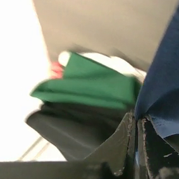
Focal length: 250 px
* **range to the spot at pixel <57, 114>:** 11.0 in.
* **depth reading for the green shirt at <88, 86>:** 11.4 in.
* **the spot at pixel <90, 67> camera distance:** 11.7 in.
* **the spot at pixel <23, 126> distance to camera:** 18.3 in.
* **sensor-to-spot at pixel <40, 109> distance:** 11.5 in.
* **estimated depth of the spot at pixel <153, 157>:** 3.1 in.
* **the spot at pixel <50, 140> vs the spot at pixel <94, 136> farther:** The spot at pixel <50, 140>.
